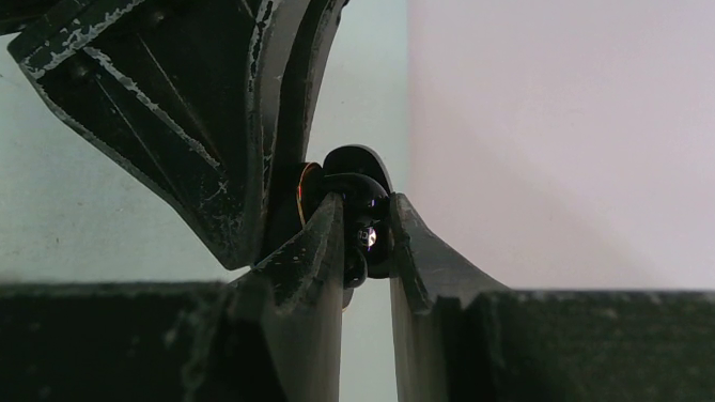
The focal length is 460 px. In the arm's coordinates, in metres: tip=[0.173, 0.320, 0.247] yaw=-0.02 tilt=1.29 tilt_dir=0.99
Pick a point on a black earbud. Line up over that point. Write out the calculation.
Black earbud: pixel (370, 233)
Spot straight below the gripper: (7, 192)
Gap right in the image ≈ -0.007 m, after correcting for the viewing angle (in raw pixels, the point is right of the landing spot)
Gap up in the image ≈ -0.010 m
Image right, in the arm's axes = (cos(yaw), sin(yaw)) = (cos(-0.02), sin(-0.02)) = (1.000, -0.020)
Image up, in the arm's axes = (-sin(yaw), cos(yaw)) = (0.020, 1.000)
Move = gap right · image right + gap up · image up = -0.007 · (1.000, -0.020) + (-0.010) · (0.020, 1.000) = (-0.007, -0.010) m
Goal = tip + move = (0.173, 0.320) + (-0.007, -0.010) = (0.166, 0.310) m
Distance to move = √((-0.007)² + (-0.010)²) = 0.012 m
Lined up already (within 0.02 m)? 0.012 < 0.02, so yes
